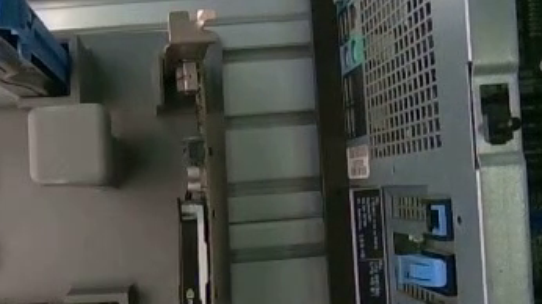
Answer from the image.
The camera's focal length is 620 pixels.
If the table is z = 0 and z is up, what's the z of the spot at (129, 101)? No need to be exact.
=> 0 inches
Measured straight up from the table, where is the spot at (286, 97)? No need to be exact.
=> 0 inches
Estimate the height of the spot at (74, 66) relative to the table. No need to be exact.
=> 2 inches
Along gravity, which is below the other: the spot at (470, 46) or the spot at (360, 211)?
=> The spot at (360, 211)
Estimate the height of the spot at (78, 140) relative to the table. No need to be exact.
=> 6 inches
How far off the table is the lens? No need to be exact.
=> 15 inches
